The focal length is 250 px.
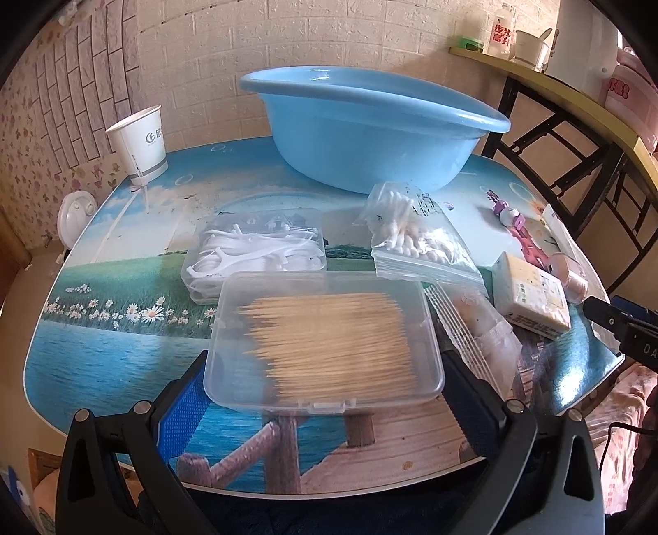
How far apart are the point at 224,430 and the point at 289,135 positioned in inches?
7.74

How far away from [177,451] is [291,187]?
0.206 metres

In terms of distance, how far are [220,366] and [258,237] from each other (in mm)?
80

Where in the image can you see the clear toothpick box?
[325,341]

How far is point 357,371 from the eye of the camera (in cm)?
9.0

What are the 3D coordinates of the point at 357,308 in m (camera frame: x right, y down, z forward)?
(0.012, 0.012, 0.104)

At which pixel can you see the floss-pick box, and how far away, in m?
[255,255], 0.131 m

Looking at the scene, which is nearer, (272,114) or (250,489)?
(250,489)

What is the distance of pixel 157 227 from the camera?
17.6 cm

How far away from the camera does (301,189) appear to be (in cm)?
20.9

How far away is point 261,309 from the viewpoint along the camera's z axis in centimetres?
10.5

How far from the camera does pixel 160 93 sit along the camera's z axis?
0.468m

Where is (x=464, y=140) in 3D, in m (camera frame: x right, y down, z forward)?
(0.100, -0.102, 0.146)

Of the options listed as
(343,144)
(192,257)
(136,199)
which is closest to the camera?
(192,257)

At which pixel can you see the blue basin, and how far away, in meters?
(370, 131), 0.138 meters

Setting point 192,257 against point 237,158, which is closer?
point 192,257

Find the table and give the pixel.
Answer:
[103, 350]

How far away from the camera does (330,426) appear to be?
9.8cm

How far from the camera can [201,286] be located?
12.0 centimetres

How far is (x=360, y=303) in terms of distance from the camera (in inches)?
4.16

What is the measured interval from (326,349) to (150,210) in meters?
0.217
